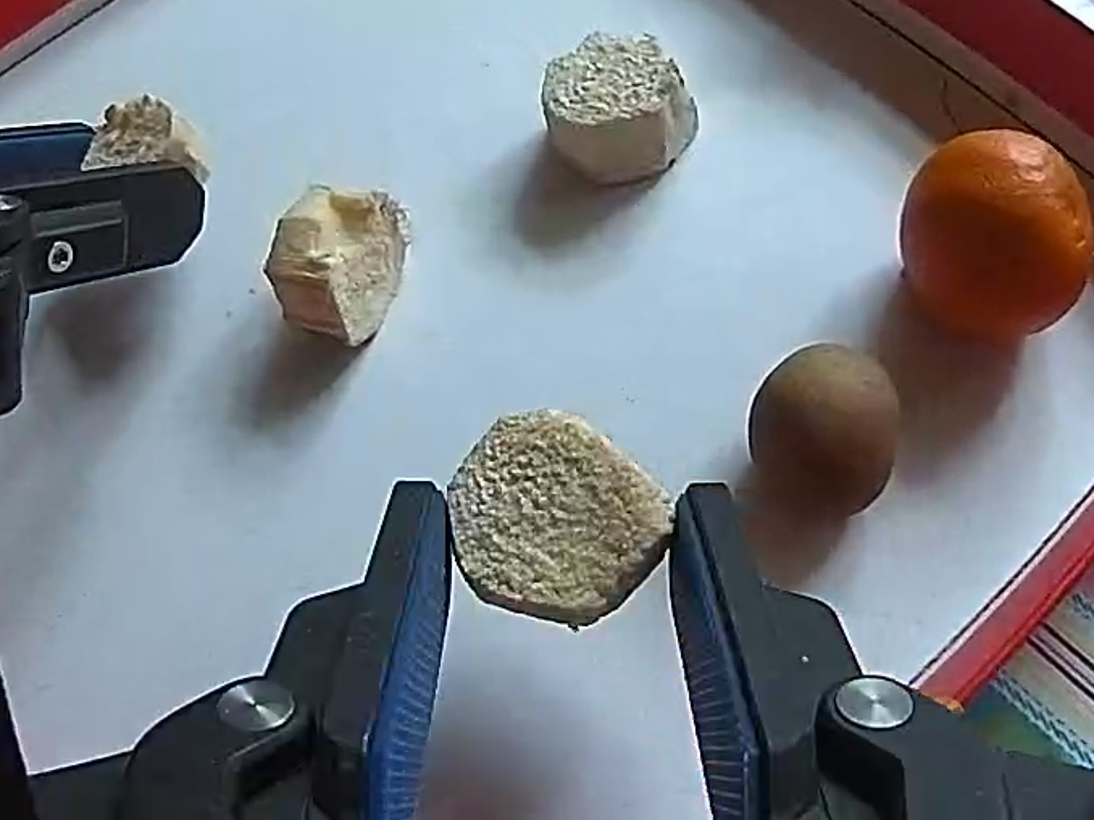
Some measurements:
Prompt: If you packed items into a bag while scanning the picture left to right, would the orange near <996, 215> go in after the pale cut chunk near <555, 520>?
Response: yes

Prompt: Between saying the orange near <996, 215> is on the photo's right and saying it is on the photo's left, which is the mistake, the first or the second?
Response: the second

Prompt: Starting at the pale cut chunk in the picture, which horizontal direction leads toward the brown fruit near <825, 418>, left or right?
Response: right

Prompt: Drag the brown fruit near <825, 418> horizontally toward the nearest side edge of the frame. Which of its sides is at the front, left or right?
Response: right

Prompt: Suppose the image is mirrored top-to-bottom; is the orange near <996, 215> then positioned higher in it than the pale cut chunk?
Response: no

